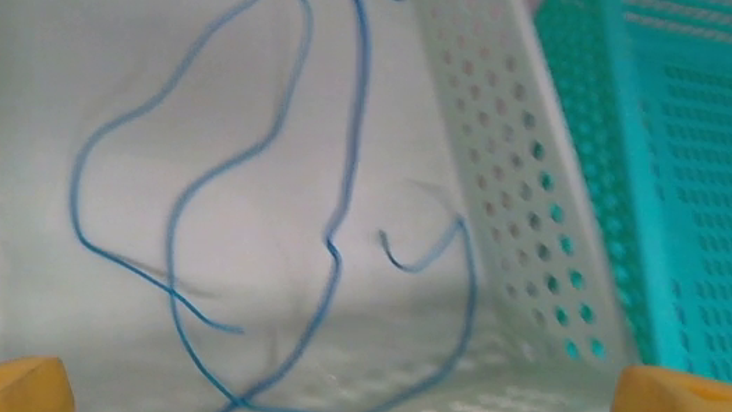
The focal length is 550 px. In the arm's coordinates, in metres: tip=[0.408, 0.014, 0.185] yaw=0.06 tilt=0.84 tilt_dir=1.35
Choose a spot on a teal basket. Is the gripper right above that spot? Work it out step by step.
Teal basket: pixel (664, 20)
Where the gripper would land: (229, 386)
Offset right in the image ≈ 0.267 m
Offset up in the image ≈ 0.230 m
Image right, in the arm's axes = (cos(yaw), sin(yaw)) = (cos(0.06), sin(0.06)) = (0.998, 0.060)
Image up, in the arm's axes = (-sin(yaw), cos(yaw)) = (-0.060, 0.998)
Move = offset right × image right + offset up × image up = 0.267 × (0.998, 0.060) + 0.230 × (-0.060, 0.998) = (0.253, 0.246) m
Target = tip + move = (0.408, 0.014) + (0.253, 0.246) = (0.661, 0.260) m
Length of the move = √(0.253² + 0.246²) = 0.353 m
Lined up (within 0.02 m)? 0.353 ≥ 0.02, so no
